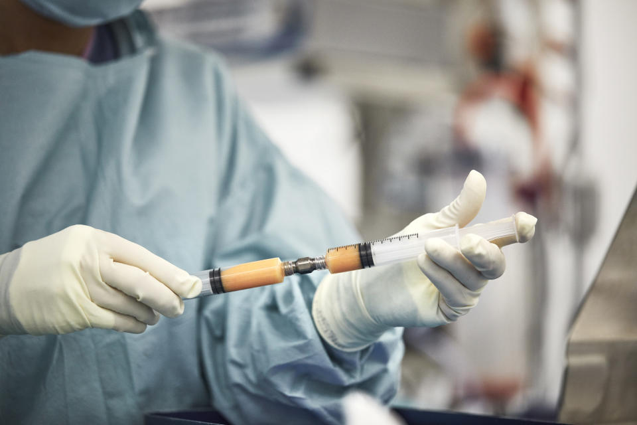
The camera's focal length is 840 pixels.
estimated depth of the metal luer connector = 560 mm
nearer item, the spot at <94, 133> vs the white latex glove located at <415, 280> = the white latex glove located at <415, 280>
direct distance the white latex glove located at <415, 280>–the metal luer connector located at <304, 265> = 77 mm
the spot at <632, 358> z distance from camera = 598 mm
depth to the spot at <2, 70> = 625 mm
